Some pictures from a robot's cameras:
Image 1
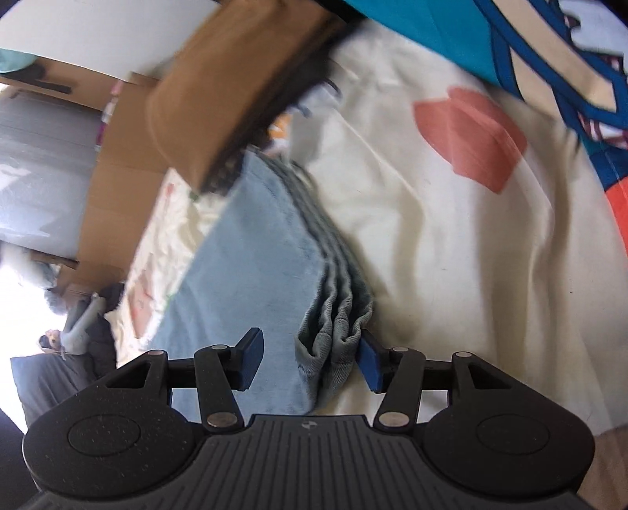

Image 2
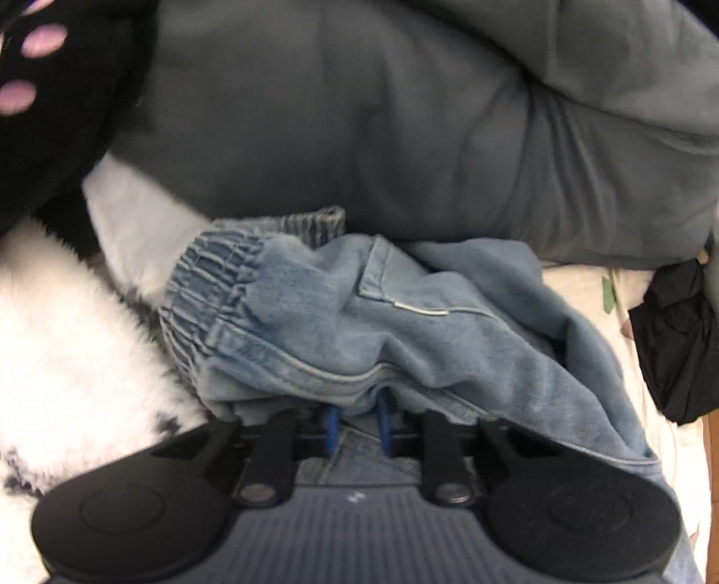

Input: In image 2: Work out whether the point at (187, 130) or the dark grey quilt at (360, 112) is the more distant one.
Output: The more distant is the dark grey quilt at (360, 112).
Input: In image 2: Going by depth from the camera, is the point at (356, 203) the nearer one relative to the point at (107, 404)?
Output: No.
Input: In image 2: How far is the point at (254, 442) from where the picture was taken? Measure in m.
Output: It's about 0.086 m away.
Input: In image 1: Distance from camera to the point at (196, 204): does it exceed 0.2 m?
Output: Yes.
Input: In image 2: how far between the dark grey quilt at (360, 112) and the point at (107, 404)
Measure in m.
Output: It comes to 0.199 m.
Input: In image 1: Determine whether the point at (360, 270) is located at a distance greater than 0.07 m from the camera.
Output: Yes.
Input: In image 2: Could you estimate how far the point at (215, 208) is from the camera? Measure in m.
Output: The point at (215, 208) sits about 0.185 m away.
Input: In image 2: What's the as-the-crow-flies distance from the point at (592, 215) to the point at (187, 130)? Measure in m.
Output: Close to 0.344 m.
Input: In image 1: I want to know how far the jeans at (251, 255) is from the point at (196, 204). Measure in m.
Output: That's roughly 0.164 m.
